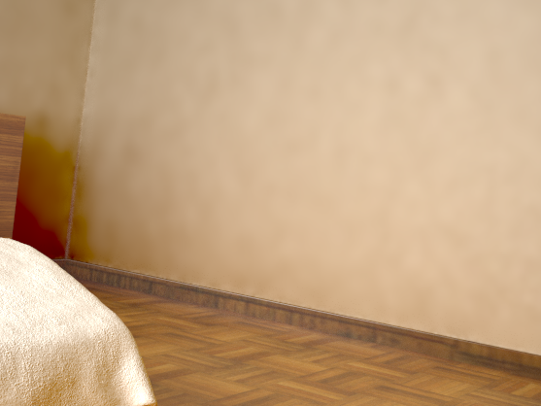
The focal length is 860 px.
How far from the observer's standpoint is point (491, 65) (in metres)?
3.78

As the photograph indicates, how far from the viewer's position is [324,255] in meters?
4.24

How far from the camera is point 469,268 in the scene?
3828mm

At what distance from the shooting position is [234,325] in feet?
13.6

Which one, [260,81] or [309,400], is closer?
[309,400]

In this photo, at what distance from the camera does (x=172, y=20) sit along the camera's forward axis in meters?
4.83

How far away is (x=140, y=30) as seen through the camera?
4966mm

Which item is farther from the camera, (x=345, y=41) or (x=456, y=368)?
(x=345, y=41)

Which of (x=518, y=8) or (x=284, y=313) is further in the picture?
(x=284, y=313)

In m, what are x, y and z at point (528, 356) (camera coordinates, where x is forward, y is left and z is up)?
(3.67, -1.09, -0.64)

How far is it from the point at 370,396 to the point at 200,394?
24.2 inches

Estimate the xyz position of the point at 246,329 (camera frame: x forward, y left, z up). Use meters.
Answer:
(4.09, 0.11, -0.59)

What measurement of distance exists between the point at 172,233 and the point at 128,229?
1.08ft

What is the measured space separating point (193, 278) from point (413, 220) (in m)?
1.33

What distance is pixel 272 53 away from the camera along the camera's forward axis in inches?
175

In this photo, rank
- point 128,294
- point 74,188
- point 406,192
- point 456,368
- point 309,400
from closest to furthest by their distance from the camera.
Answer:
point 309,400 < point 456,368 < point 406,192 < point 128,294 < point 74,188

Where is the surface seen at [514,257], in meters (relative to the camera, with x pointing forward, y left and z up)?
(3.72, -1.05, -0.23)

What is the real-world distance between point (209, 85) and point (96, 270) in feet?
4.28

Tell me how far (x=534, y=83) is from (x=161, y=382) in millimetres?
2003

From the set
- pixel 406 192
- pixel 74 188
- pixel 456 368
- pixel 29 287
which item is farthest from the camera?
pixel 74 188

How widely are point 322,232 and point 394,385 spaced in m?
1.12

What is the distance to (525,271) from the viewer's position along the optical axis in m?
3.69

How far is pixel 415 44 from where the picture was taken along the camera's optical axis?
157 inches
